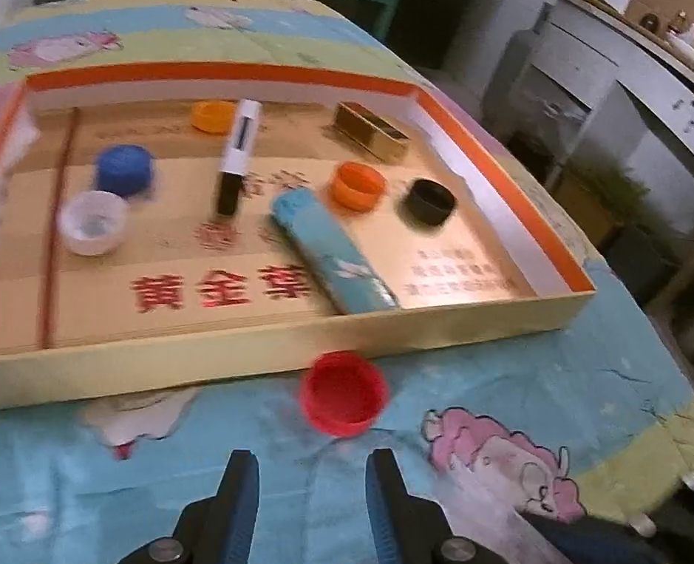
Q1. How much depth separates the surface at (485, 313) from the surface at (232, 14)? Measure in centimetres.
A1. 30.9 cm

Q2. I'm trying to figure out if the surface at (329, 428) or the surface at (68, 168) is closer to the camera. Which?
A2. the surface at (329, 428)

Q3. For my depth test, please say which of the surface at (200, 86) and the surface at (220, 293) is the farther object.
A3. the surface at (200, 86)

